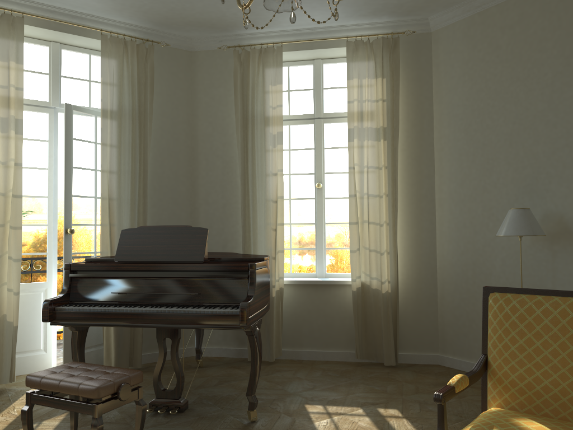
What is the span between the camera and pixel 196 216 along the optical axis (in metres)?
5.67

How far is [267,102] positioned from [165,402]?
10.4ft

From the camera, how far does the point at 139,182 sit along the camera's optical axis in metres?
5.17

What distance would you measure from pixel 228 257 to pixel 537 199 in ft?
8.91

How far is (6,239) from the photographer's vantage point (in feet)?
14.9

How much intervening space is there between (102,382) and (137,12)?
375 centimetres

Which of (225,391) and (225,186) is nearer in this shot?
(225,391)

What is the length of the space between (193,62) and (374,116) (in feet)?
7.20

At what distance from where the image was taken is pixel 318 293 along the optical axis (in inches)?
212

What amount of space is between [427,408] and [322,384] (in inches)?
39.2

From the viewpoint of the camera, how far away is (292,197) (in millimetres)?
5801

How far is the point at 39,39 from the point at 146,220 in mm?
2172

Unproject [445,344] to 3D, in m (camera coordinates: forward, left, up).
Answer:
(5.08, -1.62, -1.33)

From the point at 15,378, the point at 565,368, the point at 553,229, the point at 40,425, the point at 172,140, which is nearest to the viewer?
the point at 565,368

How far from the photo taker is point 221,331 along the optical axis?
5.57 m

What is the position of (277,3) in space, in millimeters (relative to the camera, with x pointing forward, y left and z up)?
(1756, 31, 749)

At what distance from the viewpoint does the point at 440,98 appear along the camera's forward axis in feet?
17.0

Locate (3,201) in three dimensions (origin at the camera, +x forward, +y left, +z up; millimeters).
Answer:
(4473, 2554, 119)

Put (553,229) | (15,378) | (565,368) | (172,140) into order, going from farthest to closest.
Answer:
(172,140), (15,378), (553,229), (565,368)

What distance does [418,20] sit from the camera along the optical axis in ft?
17.1

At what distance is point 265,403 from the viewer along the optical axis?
3.99 m

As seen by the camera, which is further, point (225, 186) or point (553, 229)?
point (225, 186)

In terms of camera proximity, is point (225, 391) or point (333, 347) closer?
point (225, 391)
